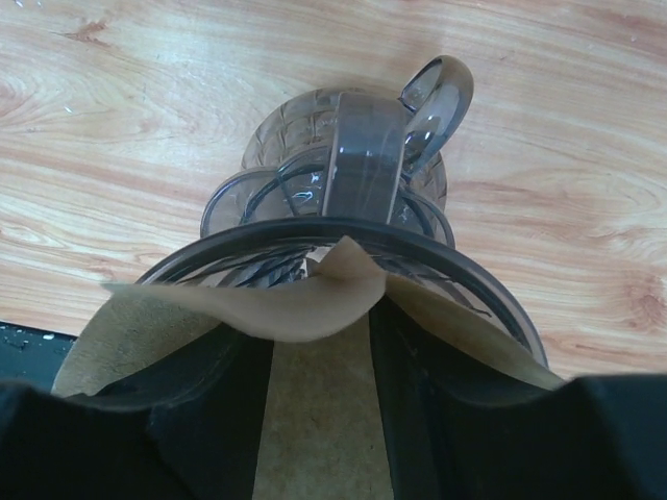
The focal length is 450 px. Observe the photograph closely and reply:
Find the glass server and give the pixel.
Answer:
(306, 125)

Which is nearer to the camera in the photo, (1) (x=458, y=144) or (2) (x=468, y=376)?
(2) (x=468, y=376)

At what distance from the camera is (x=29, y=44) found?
0.233m

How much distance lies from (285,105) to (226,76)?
3.4cm

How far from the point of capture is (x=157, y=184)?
0.864 ft

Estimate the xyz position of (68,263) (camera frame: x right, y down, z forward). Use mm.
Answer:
(-174, 9, 290)

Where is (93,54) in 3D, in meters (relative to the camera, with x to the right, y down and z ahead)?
(-0.128, -0.104, 0.233)

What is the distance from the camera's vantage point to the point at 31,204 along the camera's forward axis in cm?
27.3

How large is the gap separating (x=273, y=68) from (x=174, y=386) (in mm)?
200

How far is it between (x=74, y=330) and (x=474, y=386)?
0.321m

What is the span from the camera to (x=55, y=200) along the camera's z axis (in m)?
0.271

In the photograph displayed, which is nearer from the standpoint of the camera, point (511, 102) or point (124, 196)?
point (511, 102)

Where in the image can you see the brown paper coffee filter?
(326, 302)

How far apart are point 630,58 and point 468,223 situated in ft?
0.370

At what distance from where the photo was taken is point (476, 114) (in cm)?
23.7

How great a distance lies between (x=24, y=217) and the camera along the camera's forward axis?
0.277 metres

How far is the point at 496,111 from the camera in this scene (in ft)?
0.774

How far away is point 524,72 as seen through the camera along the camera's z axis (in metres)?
0.227

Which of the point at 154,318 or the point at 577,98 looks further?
the point at 577,98
